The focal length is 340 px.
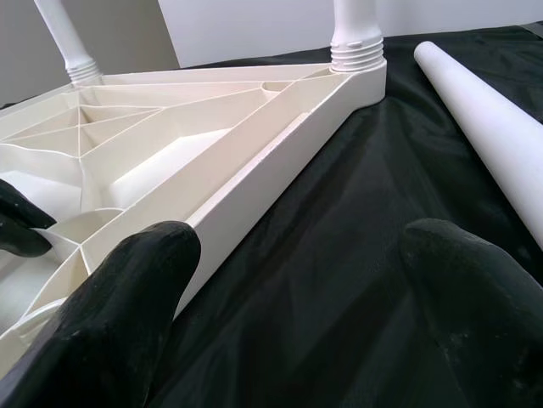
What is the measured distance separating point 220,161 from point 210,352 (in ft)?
0.373

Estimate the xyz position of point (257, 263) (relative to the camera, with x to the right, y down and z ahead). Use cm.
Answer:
(-0.7, 3.4, 18.3)

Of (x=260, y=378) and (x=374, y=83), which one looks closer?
(x=260, y=378)

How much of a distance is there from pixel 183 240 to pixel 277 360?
0.073m

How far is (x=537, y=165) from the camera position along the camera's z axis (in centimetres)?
16.2

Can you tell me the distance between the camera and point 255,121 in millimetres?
245

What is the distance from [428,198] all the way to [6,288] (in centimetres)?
23.6

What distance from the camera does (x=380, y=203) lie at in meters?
0.200

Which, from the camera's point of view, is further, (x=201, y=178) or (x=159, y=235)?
(x=201, y=178)

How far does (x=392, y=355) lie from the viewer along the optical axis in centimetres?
12.4

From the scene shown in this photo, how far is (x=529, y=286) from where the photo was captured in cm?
6.4

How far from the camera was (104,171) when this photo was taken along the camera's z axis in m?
0.272

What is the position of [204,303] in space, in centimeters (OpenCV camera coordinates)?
(-3.2, 5.0, 16.6)

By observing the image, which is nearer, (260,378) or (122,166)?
(260,378)

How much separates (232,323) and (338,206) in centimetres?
9.5

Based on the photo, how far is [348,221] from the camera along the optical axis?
0.194m

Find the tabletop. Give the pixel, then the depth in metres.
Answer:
(255,182), 0.192 metres

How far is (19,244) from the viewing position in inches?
6.98
